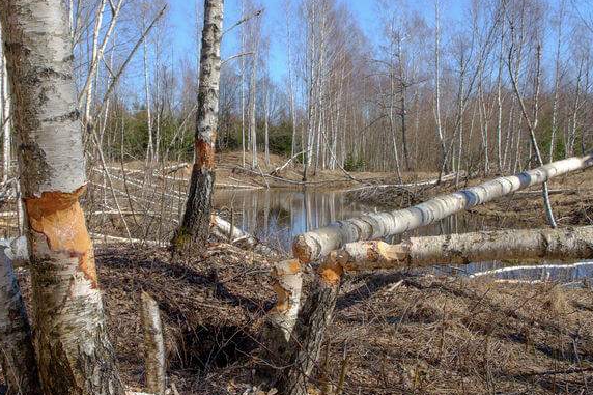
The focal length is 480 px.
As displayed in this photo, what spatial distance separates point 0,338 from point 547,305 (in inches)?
178

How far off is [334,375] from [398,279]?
7.46ft

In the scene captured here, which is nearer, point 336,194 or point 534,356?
point 534,356

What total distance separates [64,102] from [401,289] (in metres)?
3.69

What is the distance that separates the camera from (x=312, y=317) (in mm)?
2626

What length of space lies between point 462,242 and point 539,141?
26.0 metres

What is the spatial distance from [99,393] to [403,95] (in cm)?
2032

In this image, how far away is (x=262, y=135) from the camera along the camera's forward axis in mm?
33493

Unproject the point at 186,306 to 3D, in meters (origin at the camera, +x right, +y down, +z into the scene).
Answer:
(-0.92, 0.91, 3.90)

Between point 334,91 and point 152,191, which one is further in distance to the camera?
point 334,91

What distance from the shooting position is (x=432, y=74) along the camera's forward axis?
2289 cm

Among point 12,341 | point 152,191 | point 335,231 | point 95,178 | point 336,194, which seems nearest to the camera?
point 12,341

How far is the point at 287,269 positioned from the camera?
9.76 ft

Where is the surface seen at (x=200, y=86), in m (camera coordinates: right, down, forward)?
(-0.96, -1.10, 4.78)

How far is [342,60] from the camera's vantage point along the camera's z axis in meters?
26.7

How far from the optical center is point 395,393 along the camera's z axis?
112 inches

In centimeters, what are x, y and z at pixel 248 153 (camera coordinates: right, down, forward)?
(-303, -268, 2965)

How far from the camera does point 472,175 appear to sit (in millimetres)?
20331

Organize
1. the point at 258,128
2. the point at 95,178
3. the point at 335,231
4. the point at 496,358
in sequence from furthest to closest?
the point at 258,128 → the point at 95,178 → the point at 496,358 → the point at 335,231

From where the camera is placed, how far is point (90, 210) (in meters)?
5.81

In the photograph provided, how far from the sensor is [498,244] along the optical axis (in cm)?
249

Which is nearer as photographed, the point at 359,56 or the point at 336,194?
the point at 336,194

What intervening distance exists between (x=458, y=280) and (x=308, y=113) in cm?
2026
